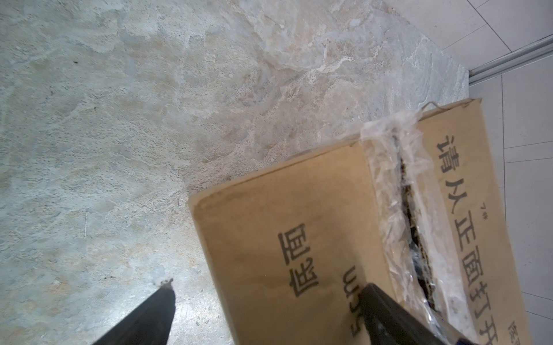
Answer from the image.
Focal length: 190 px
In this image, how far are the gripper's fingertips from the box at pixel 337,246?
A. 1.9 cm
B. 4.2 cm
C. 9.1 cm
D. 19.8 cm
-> B.
